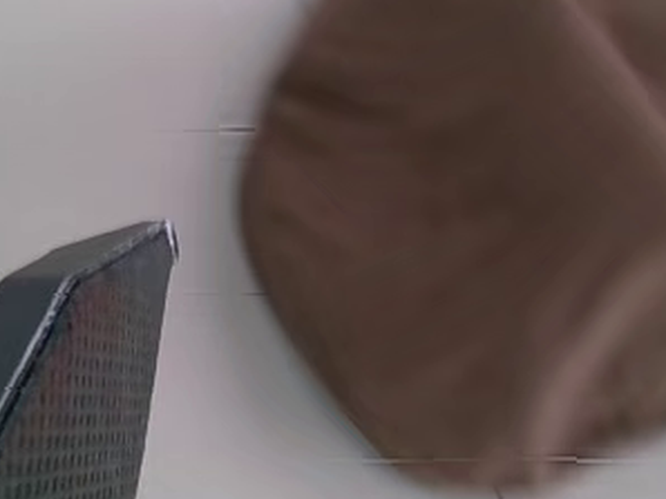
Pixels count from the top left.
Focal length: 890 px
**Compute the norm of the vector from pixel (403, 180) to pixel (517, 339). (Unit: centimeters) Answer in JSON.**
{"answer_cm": 5.9}

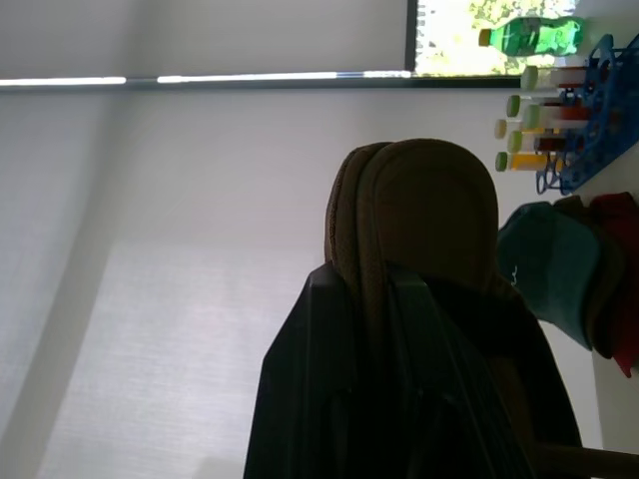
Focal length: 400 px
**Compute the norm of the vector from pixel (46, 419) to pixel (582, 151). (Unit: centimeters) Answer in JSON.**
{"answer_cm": 110.8}

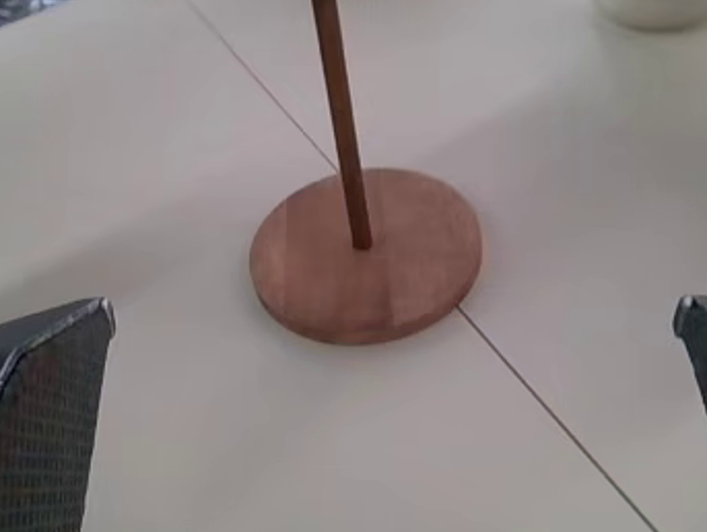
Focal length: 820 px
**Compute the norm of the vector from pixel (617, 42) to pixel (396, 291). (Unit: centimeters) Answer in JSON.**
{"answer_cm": 30.0}

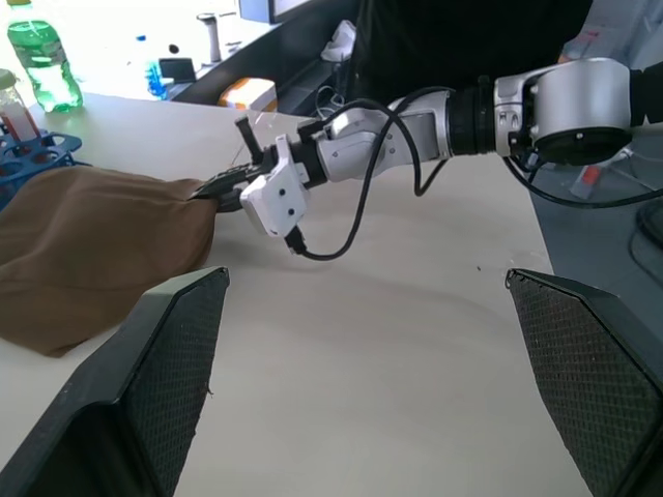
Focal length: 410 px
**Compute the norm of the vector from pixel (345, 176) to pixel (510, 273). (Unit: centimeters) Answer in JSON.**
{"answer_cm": 27.9}

